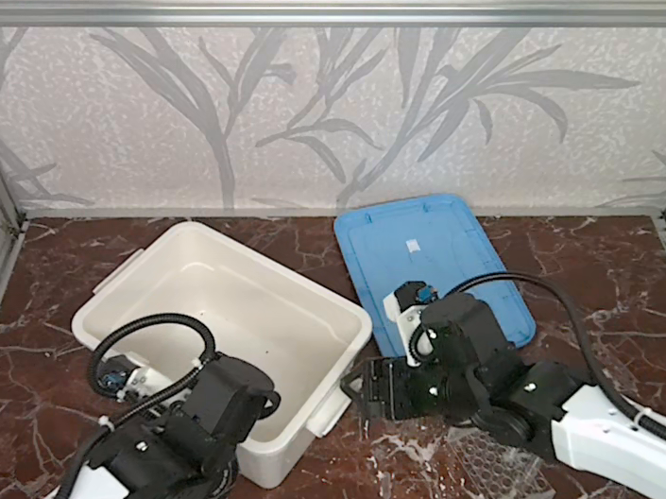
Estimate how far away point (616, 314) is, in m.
1.107
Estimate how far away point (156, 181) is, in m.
1.229
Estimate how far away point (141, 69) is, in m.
1.060
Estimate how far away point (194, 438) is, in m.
0.604
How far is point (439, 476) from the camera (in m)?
0.927
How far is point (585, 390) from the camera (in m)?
0.593
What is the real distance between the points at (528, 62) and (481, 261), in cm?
32.2
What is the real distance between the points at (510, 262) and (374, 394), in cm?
51.5
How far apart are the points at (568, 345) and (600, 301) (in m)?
0.117
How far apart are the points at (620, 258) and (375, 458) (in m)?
0.571
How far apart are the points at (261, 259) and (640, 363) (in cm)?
59.3
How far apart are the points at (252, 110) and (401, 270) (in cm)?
35.7
